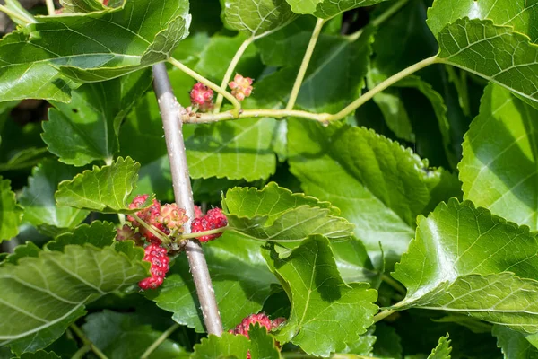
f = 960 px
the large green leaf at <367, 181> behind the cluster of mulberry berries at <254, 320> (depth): 7.9 centimeters.
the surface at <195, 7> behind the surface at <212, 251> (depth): 8.4 centimeters.
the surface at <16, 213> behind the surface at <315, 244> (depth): 10.7 centimeters.
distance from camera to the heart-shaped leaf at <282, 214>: 40.2 centimeters.
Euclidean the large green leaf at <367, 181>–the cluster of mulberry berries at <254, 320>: 11.8 centimeters.
